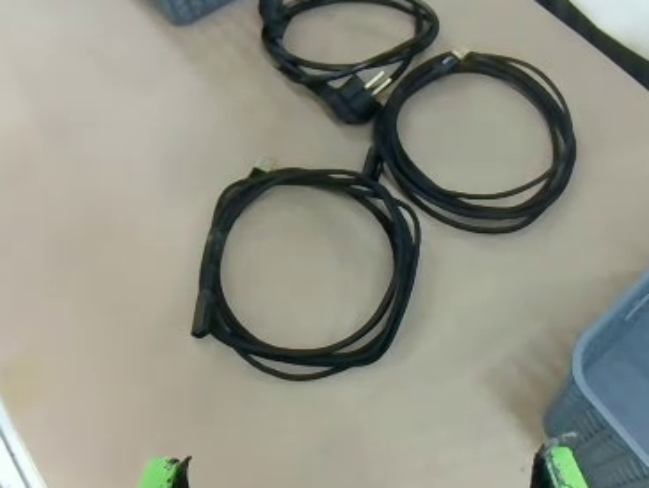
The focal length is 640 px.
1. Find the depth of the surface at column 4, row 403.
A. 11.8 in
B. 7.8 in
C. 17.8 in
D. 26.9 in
C.
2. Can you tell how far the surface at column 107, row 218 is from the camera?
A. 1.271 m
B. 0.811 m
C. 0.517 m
C.
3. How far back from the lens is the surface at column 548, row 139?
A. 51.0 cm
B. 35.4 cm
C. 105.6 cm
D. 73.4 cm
A.
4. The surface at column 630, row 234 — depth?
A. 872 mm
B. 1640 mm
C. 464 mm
C.
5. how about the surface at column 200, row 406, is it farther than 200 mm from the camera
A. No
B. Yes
B.
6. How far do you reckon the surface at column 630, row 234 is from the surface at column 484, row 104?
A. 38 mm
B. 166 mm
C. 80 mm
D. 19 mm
B.
